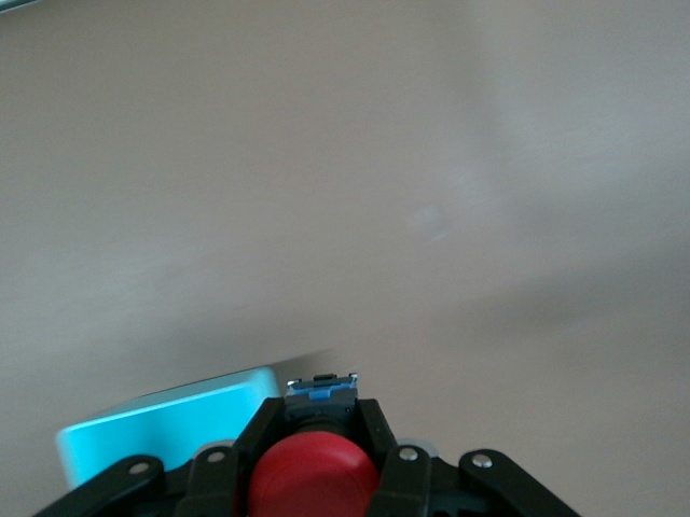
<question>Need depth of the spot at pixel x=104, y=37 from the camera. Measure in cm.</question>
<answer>35.4cm</answer>
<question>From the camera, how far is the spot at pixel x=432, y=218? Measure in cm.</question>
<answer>35.4cm</answer>
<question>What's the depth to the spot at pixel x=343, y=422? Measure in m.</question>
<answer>0.147m</answer>
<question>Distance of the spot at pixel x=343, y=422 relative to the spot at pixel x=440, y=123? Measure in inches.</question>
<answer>11.0in</answer>
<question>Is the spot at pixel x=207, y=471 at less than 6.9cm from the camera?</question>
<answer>No</answer>
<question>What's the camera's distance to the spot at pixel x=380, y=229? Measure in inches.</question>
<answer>14.0in</answer>
